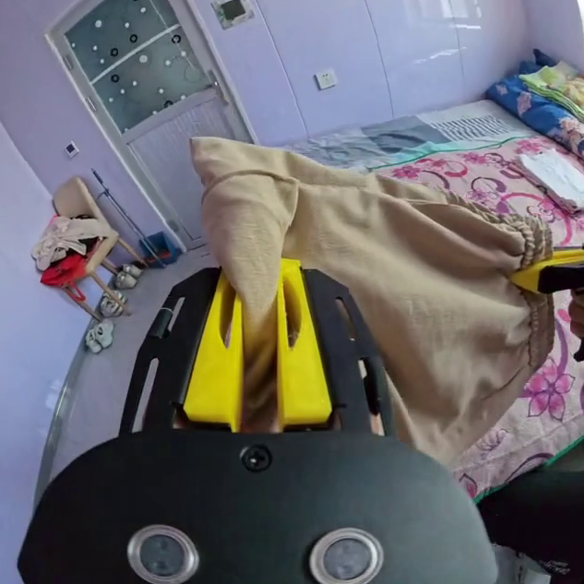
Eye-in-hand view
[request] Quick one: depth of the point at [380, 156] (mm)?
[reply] Roughly 1070 millimetres.
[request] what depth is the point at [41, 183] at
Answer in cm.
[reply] 129.5 centimetres from the camera.
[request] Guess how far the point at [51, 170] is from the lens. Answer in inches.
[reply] The point at [51, 170] sits about 49.5 inches away.
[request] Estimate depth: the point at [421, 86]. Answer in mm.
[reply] I'd estimate 1185 millimetres.
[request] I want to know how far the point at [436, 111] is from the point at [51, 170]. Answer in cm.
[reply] Close to 276.0 centimetres.
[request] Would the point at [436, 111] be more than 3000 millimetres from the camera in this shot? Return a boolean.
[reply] False
